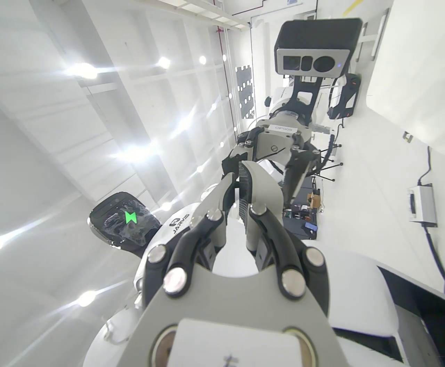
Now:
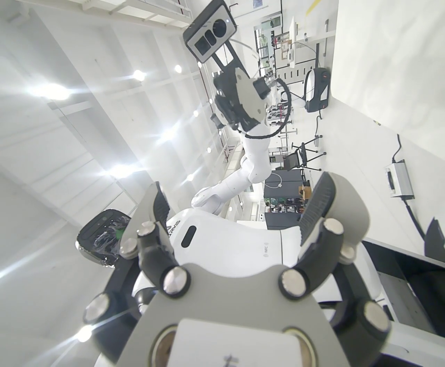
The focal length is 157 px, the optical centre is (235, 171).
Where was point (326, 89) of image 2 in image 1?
[353, 96]
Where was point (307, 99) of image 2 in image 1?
[331, 105]
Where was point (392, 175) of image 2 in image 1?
[415, 198]
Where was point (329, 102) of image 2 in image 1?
[355, 111]
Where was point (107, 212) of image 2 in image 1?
[120, 194]
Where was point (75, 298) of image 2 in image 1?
[79, 266]
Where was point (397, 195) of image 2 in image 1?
[417, 220]
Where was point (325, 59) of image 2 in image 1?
[357, 65]
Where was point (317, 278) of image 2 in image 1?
on the gripper
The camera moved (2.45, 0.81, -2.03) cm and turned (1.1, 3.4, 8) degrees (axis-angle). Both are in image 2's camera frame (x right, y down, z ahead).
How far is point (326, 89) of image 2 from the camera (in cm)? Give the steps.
Match in image 1: (353, 96)
Lens distortion: small
With the camera's turn undone = (353, 96) rotated by (-1.1, -3.4, -8) degrees = (327, 88)
Shift in x = 327 - 326 = 1 px, too small to triangulate
Estimated depth ~ 256.8 cm
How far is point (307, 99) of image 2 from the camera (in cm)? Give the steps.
Match in image 1: (331, 105)
Lens distortion: small
With the camera's turn undone = (331, 105) rotated by (-1.1, -3.4, -8) degrees = (309, 99)
Shift in x = 309 - 307 = 2 px, too small to triangulate
Estimated depth ~ 280.6 cm
